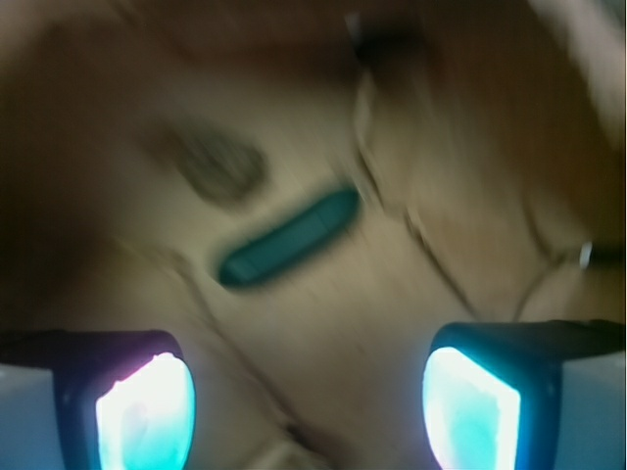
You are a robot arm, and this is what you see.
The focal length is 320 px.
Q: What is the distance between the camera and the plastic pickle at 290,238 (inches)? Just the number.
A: 6.0
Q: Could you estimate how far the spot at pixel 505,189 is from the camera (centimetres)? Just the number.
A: 17.0
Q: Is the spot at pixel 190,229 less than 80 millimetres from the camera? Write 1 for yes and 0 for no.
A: 0
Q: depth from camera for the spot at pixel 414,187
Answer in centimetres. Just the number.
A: 16.7
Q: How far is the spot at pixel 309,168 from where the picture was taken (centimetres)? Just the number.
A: 16.3
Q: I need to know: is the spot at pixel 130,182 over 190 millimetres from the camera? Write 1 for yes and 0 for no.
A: 0
